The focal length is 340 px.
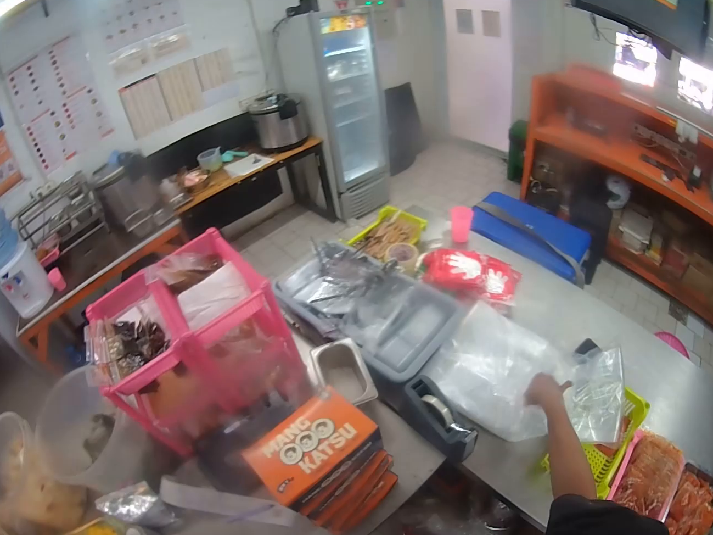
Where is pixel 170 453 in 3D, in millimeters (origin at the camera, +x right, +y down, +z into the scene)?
(-403, 411, 578)

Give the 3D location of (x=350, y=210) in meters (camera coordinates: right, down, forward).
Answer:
(-0.040, -0.412, 2.452)

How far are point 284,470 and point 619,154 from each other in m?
2.512

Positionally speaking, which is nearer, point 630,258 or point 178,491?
point 178,491

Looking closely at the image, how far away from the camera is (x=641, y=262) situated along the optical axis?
1627 millimetres

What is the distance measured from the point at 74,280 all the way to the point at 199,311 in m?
1.275

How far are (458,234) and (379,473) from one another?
83.6 cm

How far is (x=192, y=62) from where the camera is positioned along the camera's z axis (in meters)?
1.660

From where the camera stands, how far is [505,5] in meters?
2.186

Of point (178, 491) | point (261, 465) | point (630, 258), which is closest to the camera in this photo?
point (261, 465)

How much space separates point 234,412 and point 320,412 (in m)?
0.313

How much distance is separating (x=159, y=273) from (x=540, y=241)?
1.188 metres

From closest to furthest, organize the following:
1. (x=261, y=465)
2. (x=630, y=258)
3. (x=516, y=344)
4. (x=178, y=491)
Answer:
(x=261, y=465)
(x=178, y=491)
(x=516, y=344)
(x=630, y=258)

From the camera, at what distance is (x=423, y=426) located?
66.0 cm

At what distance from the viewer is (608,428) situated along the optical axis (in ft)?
1.815

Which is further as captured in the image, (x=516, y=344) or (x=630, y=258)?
(x=630, y=258)

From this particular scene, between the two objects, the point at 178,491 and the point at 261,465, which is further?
the point at 178,491

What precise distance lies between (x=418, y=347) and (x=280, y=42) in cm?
207.7

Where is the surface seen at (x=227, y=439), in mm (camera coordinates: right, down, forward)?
(-276, 376, 630)

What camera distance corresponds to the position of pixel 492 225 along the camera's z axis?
3.768 feet

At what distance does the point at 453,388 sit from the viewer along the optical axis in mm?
724

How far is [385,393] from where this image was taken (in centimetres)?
73.7

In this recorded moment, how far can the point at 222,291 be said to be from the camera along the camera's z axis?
62.8 centimetres
